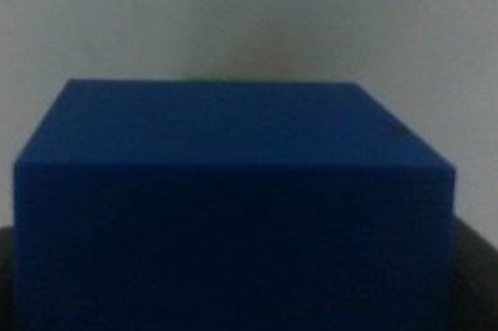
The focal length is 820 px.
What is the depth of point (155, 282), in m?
0.105
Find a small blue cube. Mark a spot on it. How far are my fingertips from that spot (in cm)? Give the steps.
Where the fingertips would meet: pixel (234, 267), depth ≈ 11.9 cm
Small blue cube: pixel (233, 208), depth ≈ 10.7 cm
Ahead = object depth - fingertip depth = 10.7 - 11.9 = -1.2 cm
Right of the fingertips ≈ -0.1 cm
Down from the fingertips ≈ -1.1 cm
Total distance = sqrt(ahead^2 + right^2 + down^2) = sqrt((-1.2)^2 + (-0.1)^2 + (-1.1)^2) = 1.6 cm
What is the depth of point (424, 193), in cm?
12.0
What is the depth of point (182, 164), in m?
0.108
